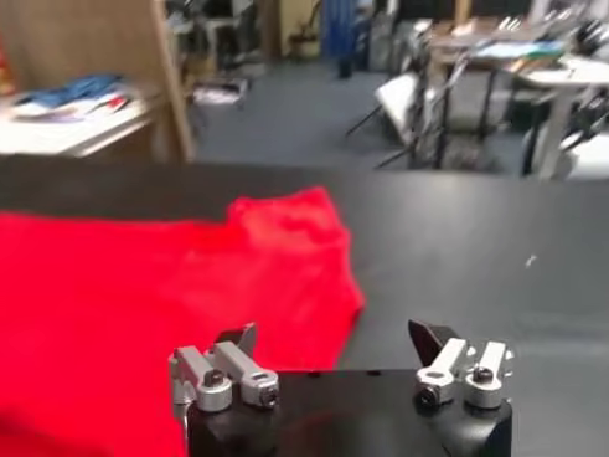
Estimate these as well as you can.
From this vantage point, how far off is the point at [150, 301]? Tell me briefly.
Answer:
It's roughly 40.8 cm from the lens.
Under 200 cm from the camera, the point at [13, 173]? Write 1 for yes and 0 for no.
Answer:
1
What's the length of the vector from the point at [458, 124] to the point at [13, 173]? Tell me briefly.
Answer:
Approximately 336.1 cm.
How far does the camera sit from the point at [516, 208]? Tell me briefly.
Answer:
Looks like 56.9 cm.
What distance is there between the point at [516, 208] and the point at [521, 22]? Tell me briefly.
Answer:
Somewhere around 350.2 cm.
